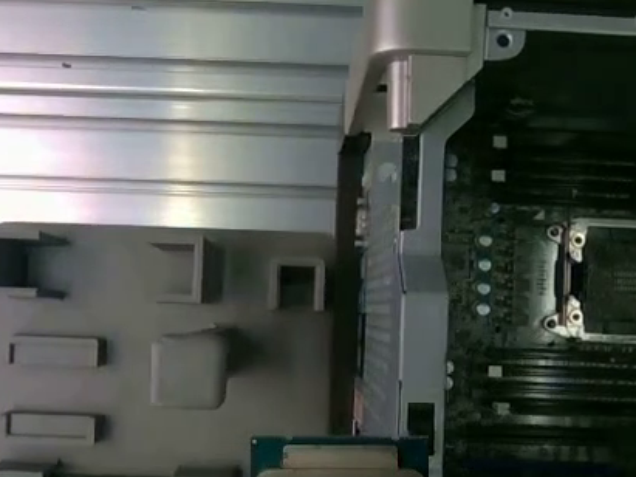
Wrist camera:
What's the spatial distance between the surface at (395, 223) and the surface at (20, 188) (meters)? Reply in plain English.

Straight-line distance, the surface at (395, 223) to the surface at (20, 188): 0.262 meters.

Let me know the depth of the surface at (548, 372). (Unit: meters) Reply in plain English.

The surface at (548, 372) has a depth from the camera of 0.370 meters.

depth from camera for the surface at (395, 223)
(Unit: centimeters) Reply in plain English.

From where the picture was taken, the surface at (395, 223) is about 24.8 centimeters away.

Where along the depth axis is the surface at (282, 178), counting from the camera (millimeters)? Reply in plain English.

The range from the camera to the surface at (282, 178) is 393 millimeters.

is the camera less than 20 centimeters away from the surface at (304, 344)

no

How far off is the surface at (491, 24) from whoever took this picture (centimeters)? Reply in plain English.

The distance from the camera to the surface at (491, 24) is 23.5 centimeters.

